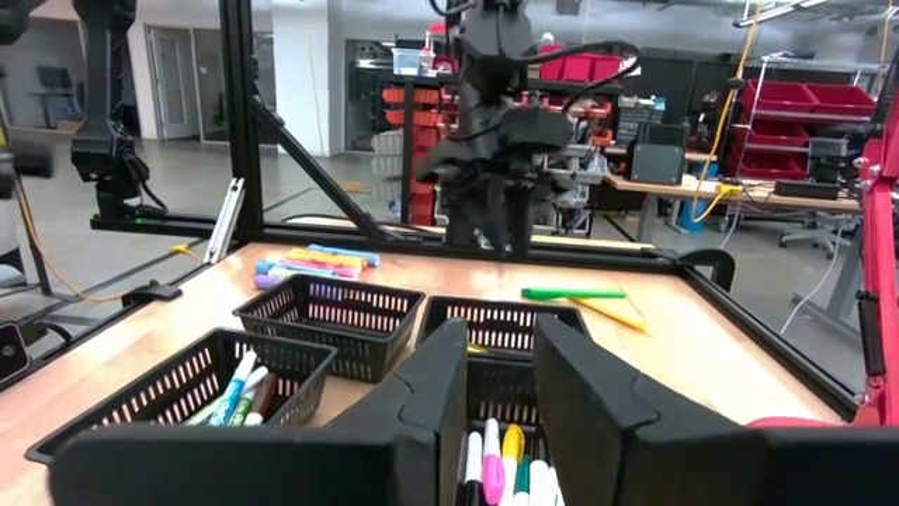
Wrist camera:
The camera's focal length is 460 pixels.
How far is the highlighter at <492, 472> from where the fingertips are?
22.6 centimeters
How far forward, along the gripper's axis, is the black tray at <160, 399> from the tips of the jaws?
16.9 centimeters
The gripper must shift which way to line up with the black tray at <160, 399>, left or right?
left
